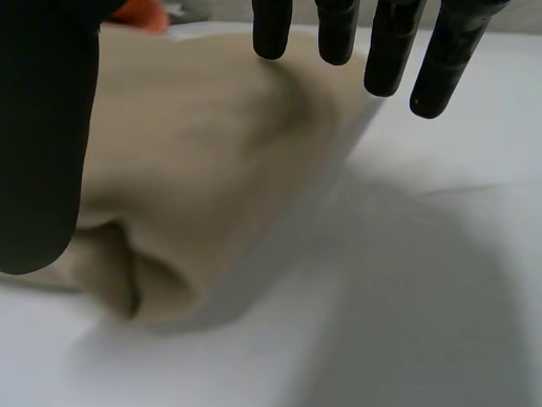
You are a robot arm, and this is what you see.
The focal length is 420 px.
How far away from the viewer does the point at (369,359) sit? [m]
0.117 m.
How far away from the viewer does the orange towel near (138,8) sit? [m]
0.617 m.
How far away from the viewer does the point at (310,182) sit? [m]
0.207 m.
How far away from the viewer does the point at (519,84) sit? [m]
0.343 m.
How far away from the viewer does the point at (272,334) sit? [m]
0.126 m.
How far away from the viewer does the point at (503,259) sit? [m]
0.153 m.
